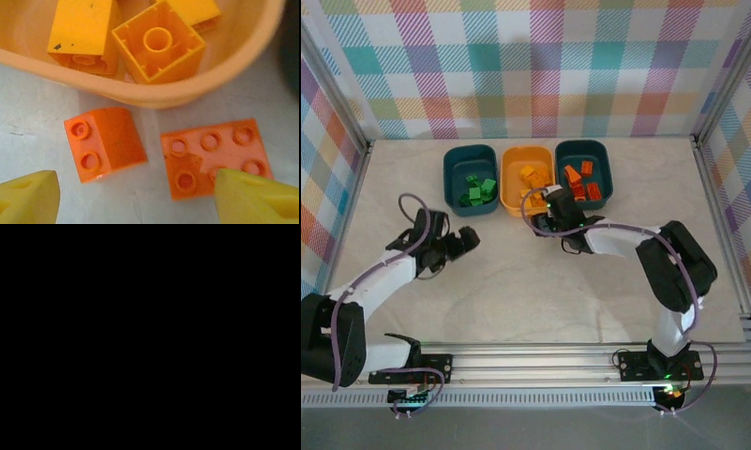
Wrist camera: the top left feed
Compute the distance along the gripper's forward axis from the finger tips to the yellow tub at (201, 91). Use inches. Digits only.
0.6
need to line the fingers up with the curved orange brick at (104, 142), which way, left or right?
left
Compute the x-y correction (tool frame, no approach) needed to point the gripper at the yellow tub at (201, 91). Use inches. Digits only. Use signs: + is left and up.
-0.9, 1.2
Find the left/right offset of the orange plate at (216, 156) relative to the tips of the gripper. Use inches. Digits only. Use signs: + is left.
-1.5
